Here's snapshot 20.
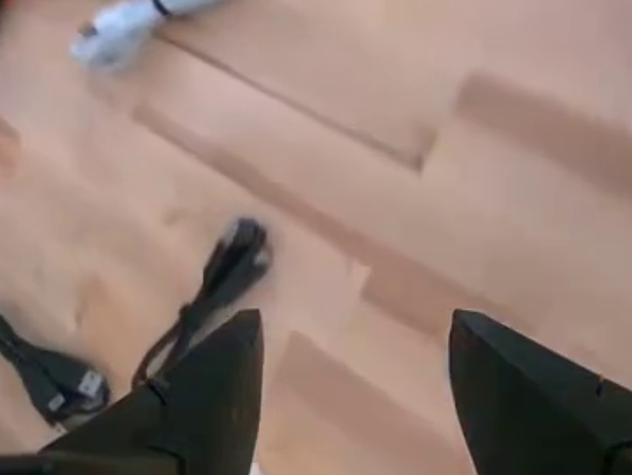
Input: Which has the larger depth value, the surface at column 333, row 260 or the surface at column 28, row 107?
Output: The surface at column 28, row 107 sits farther back.
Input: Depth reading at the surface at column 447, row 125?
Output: Depth: 22.1 cm.
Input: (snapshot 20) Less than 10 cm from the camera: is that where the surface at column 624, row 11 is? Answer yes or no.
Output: No.
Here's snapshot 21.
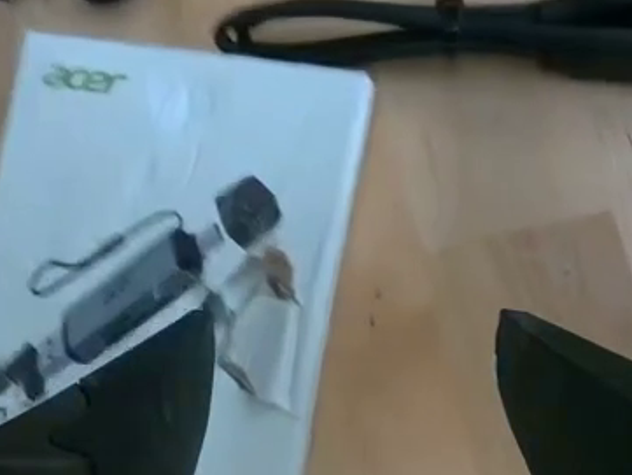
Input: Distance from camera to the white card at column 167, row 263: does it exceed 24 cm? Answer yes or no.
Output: No.
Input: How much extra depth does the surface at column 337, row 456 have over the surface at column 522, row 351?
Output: The surface at column 337, row 456 is farther by 3.7 cm.
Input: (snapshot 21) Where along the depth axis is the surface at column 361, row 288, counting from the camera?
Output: Its depth is about 13.4 cm.
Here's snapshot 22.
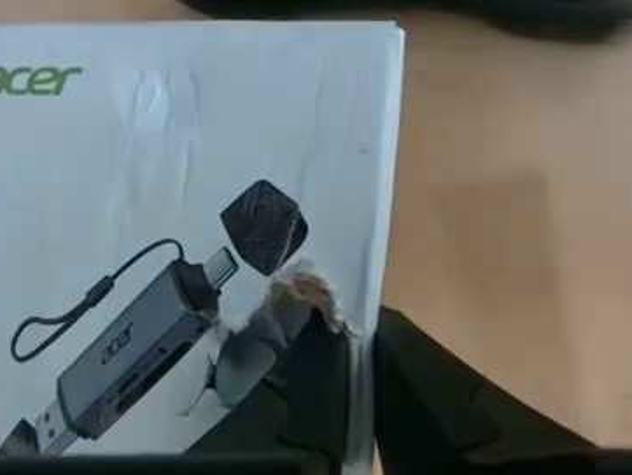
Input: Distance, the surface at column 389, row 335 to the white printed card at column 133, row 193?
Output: That's roughly 5.5 cm.
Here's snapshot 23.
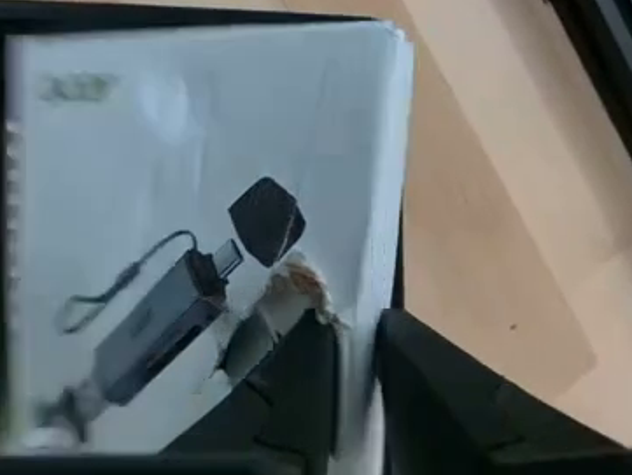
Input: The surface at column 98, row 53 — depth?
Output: 11.7 cm.
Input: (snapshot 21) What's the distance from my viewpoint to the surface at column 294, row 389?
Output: Roughly 12.7 cm from the viewpoint.
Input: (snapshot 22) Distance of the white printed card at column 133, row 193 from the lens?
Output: It's about 10.9 cm away.
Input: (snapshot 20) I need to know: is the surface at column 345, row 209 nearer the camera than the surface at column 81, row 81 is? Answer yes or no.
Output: Yes.
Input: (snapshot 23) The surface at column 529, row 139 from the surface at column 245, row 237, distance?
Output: Around 14.7 cm, point to point.
